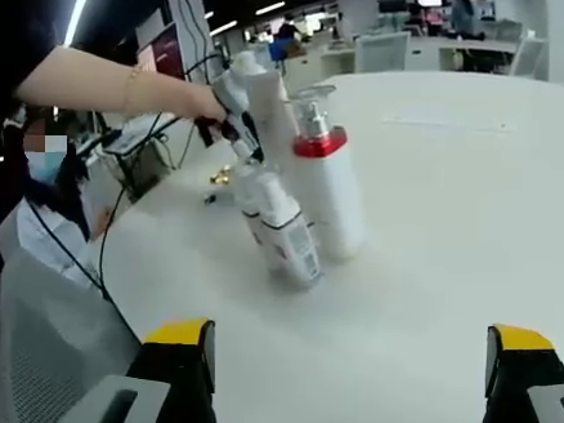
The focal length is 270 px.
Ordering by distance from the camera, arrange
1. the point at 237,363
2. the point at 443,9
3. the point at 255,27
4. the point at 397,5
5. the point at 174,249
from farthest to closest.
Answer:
the point at 255,27 > the point at 397,5 > the point at 443,9 > the point at 174,249 > the point at 237,363

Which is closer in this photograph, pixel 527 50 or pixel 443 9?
pixel 527 50

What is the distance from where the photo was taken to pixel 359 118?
1.901 ft

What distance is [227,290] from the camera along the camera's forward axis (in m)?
0.284

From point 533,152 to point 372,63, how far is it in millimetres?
1605

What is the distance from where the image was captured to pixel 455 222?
25.2 cm

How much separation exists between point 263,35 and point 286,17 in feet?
1.955

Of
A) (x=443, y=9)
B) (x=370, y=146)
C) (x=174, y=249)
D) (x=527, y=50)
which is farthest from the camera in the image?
(x=443, y=9)

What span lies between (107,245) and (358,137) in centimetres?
55.4

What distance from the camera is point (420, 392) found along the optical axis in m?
0.141

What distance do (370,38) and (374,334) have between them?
6.003 ft

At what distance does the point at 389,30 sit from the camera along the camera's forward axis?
3926mm

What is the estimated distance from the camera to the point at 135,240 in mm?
447

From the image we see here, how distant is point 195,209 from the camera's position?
1.506 feet

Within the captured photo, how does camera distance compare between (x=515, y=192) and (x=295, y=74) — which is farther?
(x=295, y=74)

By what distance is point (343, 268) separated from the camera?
25.9 cm

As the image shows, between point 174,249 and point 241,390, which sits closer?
point 241,390

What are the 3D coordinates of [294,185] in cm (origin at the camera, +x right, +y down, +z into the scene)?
(1.1, -2.3, 23.8)

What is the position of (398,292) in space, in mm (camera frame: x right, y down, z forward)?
(100, 72, 215)

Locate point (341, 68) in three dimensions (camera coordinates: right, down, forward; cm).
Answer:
(53.3, -139.1, 234.1)

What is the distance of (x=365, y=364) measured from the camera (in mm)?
175

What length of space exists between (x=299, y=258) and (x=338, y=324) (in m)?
0.066
